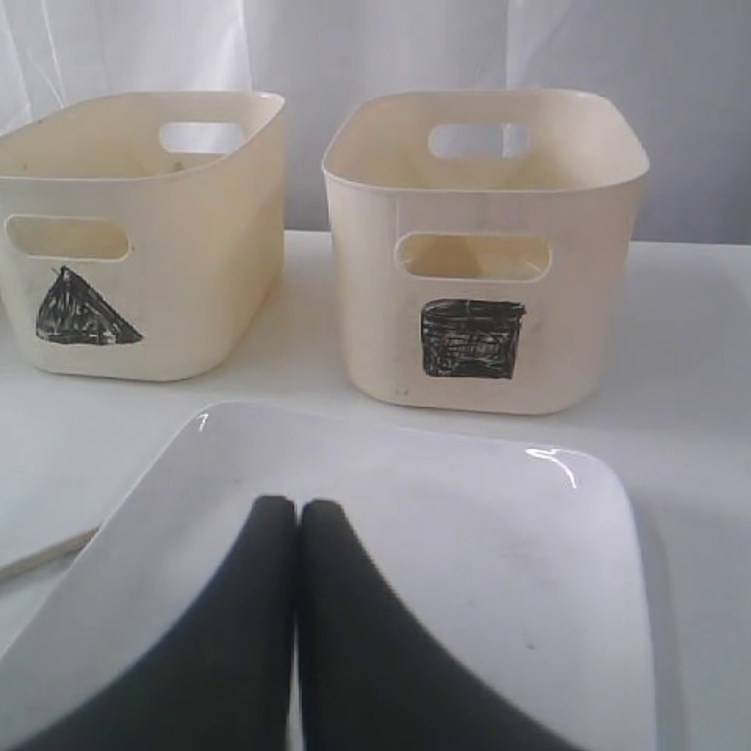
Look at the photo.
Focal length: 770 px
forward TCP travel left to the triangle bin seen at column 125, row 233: 351 mm.
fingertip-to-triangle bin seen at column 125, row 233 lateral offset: 97 mm to the left.
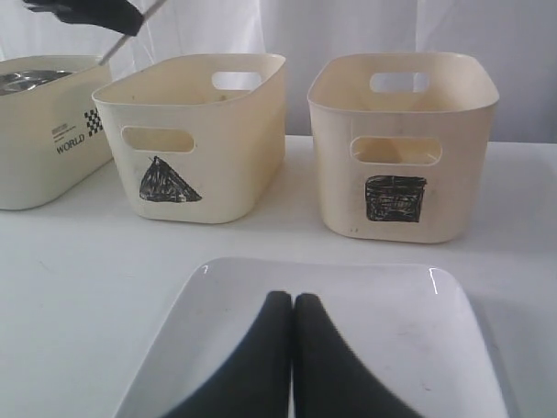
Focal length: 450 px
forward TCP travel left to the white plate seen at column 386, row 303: 223 mm.
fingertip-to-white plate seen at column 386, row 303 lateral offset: 81 mm to the right.
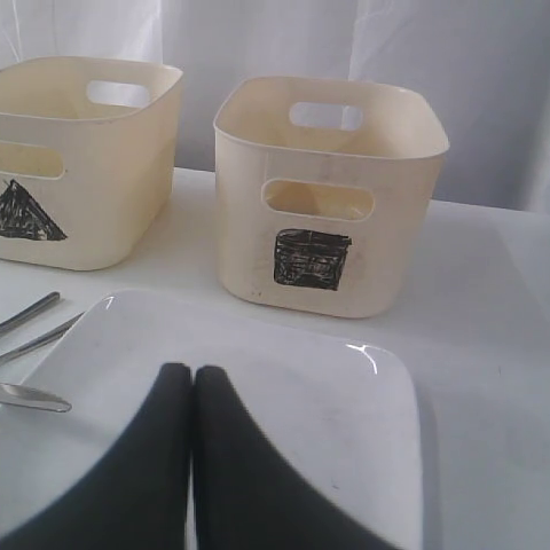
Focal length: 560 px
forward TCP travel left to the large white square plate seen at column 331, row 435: 180 mm.
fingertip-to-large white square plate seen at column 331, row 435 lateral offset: 87 mm to the right.
